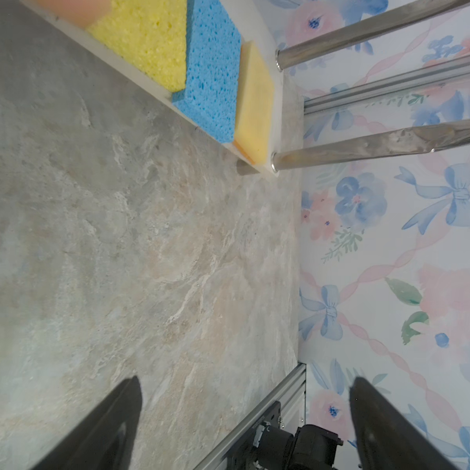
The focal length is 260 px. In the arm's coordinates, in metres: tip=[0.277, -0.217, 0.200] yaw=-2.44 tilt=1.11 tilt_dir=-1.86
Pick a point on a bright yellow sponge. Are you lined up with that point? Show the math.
Bright yellow sponge: at (142, 30)
Going straight down, the gripper lands at: (14, 325)
Error right in the image: about 0.036 m
Error up in the image: about 0.196 m
Image right, in the arm's axes = (cos(yaw), sin(yaw)) = (cos(-2.44), sin(-2.44)) = (-0.764, -0.645)
Image up, in the arm's axes = (-sin(yaw), cos(yaw)) = (0.645, -0.764)
Move = error right * image right + error up * image up = 0.036 * (-0.764, -0.645) + 0.196 * (0.645, -0.764) = (0.099, -0.173) m
Goal = tip + move = (0.277, -0.217) + (0.099, -0.173) = (0.376, -0.390) m
Length of the move = sqrt(0.099^2 + (-0.173)^2) = 0.199 m
Lined up (within 0.02 m)? 0.199 >= 0.02, so no
